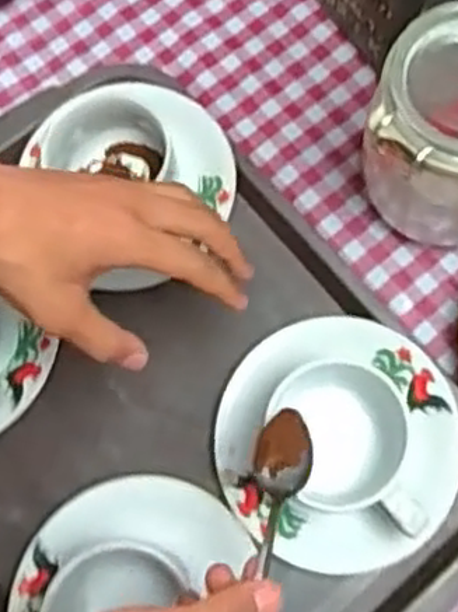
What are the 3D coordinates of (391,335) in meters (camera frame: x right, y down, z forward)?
(0.103, 0.017, 0.562)

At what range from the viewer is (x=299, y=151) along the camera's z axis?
2.025 feet

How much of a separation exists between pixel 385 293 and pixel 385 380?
0.209 feet

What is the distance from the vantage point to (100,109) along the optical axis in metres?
0.586

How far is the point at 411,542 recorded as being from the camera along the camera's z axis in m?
0.529

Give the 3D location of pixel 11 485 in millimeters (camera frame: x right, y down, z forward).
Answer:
(-133, 107, 576)

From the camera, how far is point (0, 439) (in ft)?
1.908

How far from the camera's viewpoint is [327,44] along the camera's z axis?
632 mm

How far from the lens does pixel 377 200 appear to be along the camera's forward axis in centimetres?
58.9

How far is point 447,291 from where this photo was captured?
58.6 centimetres

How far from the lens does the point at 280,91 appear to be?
0.629 meters

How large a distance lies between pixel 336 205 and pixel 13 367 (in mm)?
239

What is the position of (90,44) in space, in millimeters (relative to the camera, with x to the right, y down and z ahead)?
(-104, -197, 649)

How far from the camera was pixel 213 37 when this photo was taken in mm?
642

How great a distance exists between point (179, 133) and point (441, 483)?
282mm
